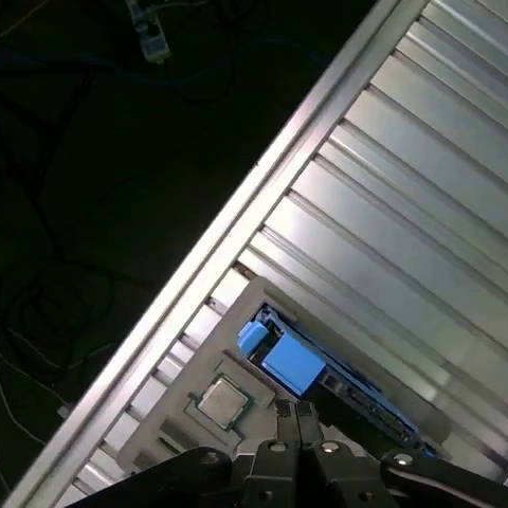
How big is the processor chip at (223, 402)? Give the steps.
Actual size: about 3.4 cm
Endpoints: (207, 389), (239, 415)
Size in pixels = sqrt((239 - 207)^2 + (415 - 389)^2) = 41 px
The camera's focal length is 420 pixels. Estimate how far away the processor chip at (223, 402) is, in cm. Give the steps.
Distance = focal length * actual size / size in pixels = 420 * 3.4 / 41 = 34.8 cm
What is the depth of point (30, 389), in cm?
120.1
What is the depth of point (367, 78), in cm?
37.3
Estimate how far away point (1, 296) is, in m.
1.206
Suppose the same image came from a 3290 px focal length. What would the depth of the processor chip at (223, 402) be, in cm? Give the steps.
Distance = focal length * actual size / size in pixels = 3290 * 3.4 / 41 = 272.8 cm
